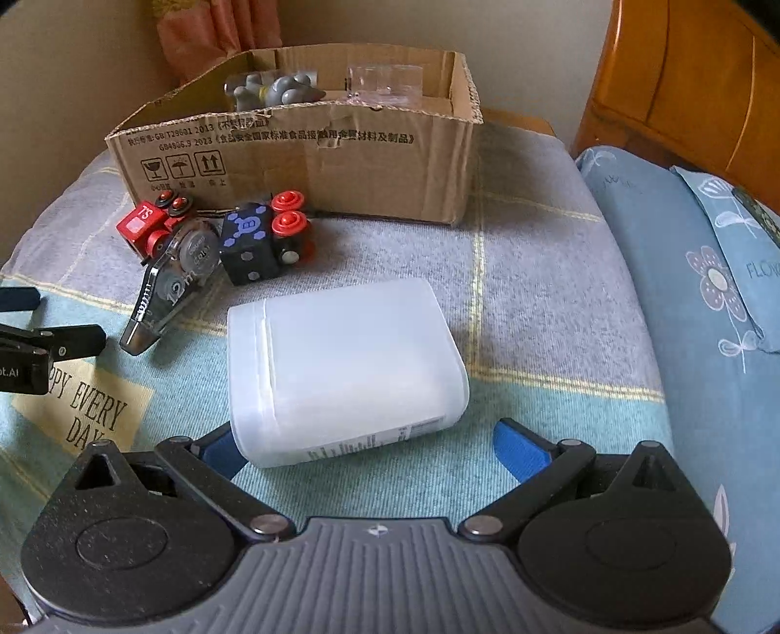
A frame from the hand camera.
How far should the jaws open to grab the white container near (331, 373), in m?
0.078 m
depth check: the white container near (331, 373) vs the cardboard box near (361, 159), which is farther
The cardboard box
